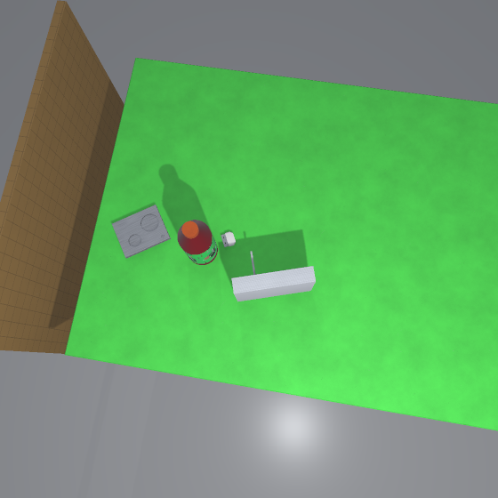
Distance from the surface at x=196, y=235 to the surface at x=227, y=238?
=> 17.1 cm.
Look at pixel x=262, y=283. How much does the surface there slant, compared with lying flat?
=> 0 degrees.
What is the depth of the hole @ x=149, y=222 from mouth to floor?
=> 0.6 cm.
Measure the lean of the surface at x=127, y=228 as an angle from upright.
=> 90 degrees.
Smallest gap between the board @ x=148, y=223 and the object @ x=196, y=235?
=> 4.2 cm.
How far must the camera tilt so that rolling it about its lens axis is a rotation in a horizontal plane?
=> 13 degrees.
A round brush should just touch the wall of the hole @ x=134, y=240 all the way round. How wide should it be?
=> 2.8 cm.
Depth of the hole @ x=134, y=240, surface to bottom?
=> 0.6 cm.
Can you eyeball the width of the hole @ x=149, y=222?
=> 4.0 cm.
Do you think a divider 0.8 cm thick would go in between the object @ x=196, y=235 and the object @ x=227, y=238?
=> Yes.
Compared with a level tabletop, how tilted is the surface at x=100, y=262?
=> 0 degrees.
